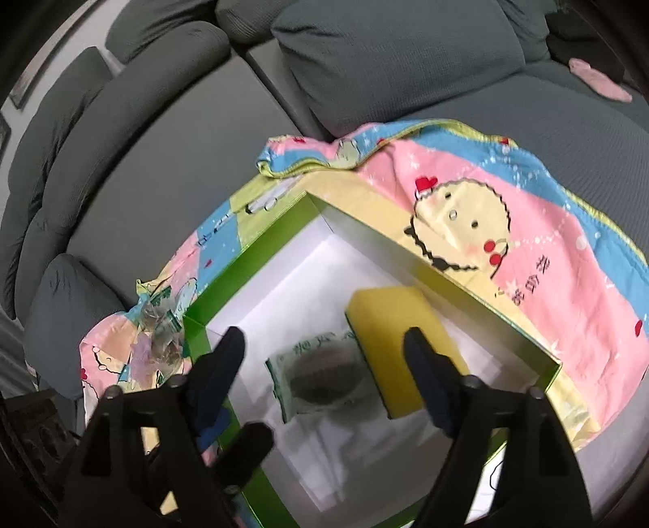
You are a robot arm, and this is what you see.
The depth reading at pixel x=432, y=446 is 14.0 centimetres.
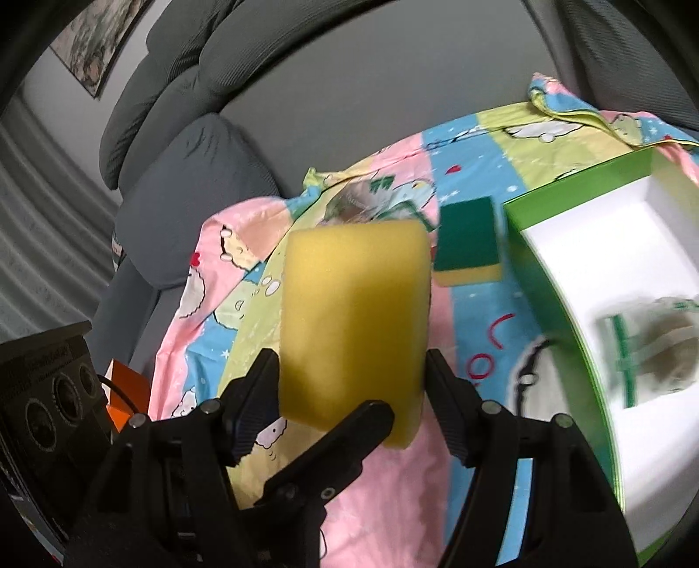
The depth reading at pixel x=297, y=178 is 63.0 centimetres.
